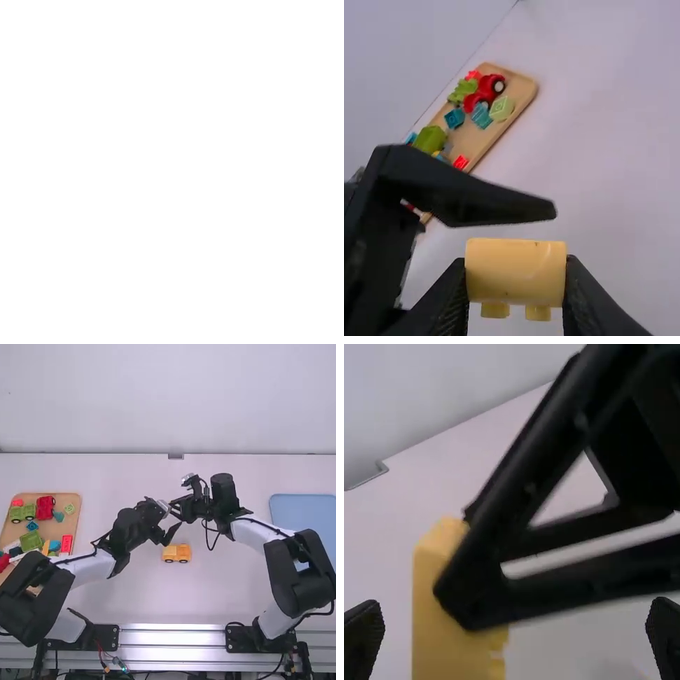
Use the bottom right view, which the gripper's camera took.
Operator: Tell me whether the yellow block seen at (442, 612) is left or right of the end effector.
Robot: Left
